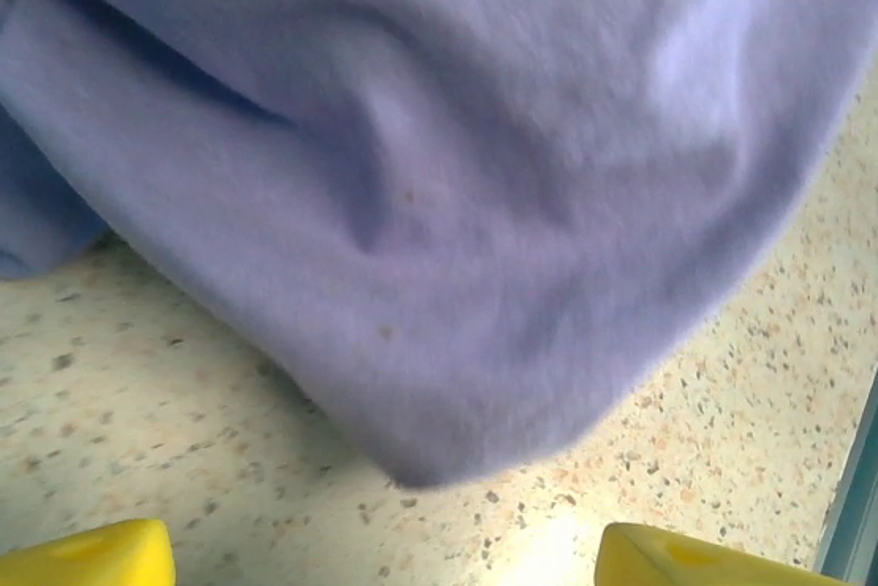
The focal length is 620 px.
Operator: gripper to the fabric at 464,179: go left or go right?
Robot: right
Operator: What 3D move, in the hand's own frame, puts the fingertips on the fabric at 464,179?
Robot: 0.014 m right, 0.047 m up, 0.040 m forward
